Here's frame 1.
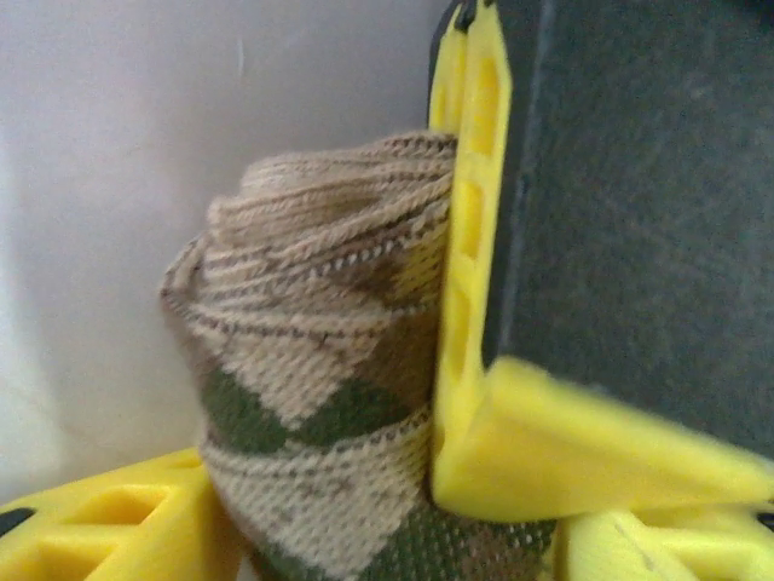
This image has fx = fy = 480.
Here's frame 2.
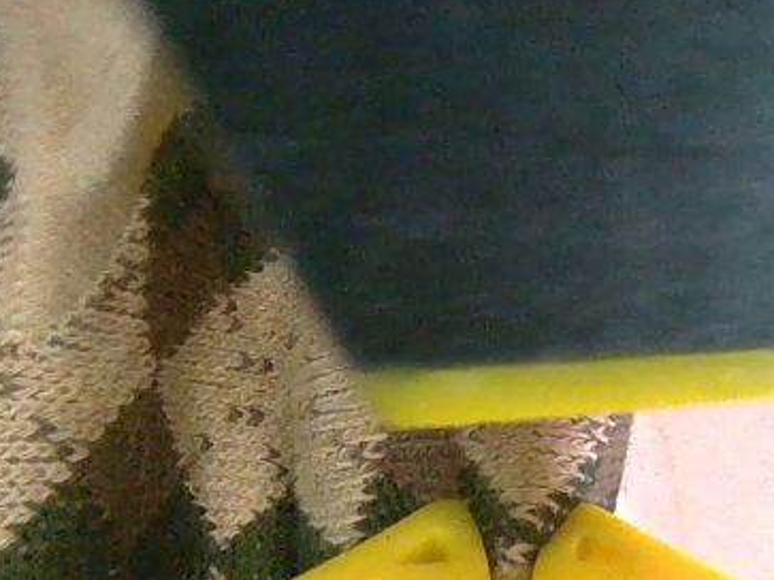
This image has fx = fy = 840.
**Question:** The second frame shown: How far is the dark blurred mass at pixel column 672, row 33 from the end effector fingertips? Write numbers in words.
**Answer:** Three inches.

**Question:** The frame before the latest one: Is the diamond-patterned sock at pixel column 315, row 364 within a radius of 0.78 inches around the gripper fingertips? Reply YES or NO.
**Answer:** NO.

